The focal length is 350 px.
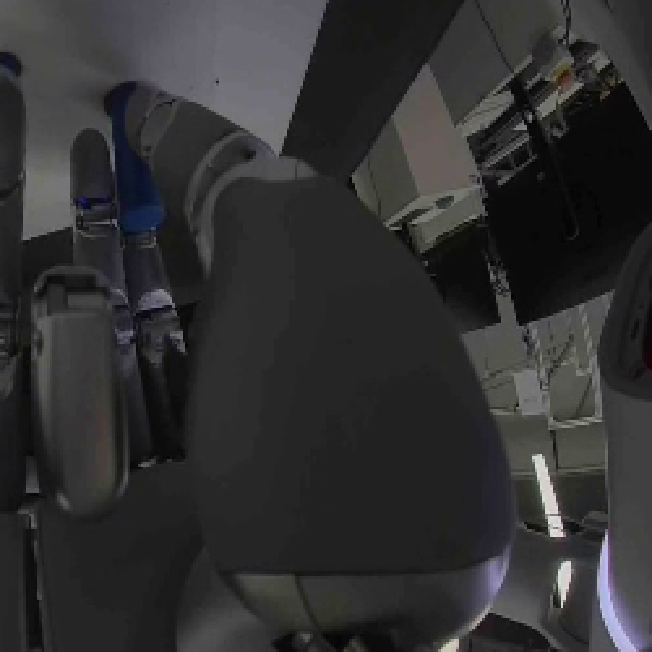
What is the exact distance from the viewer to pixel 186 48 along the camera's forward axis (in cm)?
10.1

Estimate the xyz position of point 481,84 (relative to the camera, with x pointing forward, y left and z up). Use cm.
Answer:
(83.7, -44.9, 48.3)

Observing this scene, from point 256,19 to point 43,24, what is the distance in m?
0.08

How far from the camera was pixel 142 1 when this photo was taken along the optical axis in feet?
0.24

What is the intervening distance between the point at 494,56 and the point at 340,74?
0.86 m

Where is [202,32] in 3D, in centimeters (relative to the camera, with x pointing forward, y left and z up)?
(9.9, 3.9, 8.2)

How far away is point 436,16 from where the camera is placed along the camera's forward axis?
0.15m

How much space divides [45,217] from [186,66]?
12.8 centimetres

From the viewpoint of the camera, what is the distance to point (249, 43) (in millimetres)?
118

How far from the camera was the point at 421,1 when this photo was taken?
138mm

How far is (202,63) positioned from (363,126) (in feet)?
0.48

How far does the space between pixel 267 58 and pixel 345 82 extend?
5.8cm

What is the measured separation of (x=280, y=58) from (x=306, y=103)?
43 mm

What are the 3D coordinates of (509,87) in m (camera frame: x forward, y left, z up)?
(0.815, -0.523, 0.467)

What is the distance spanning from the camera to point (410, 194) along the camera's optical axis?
4.413ft

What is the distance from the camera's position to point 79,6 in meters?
0.06

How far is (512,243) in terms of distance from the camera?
1058 mm

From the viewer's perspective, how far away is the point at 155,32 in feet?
0.29
